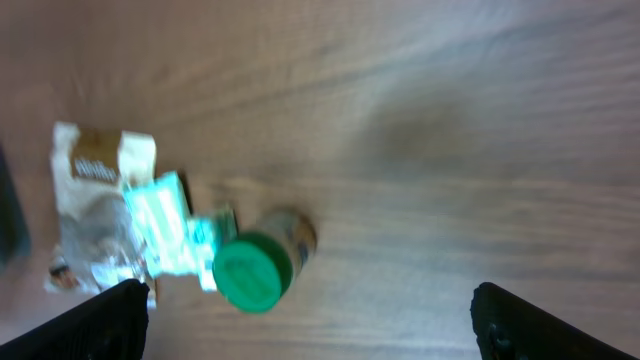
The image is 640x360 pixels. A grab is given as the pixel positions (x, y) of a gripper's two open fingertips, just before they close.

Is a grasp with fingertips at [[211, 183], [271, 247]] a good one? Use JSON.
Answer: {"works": false, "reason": "finger_hits_object"}

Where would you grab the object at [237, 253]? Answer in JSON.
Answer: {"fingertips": [[230, 226], [296, 295]]}

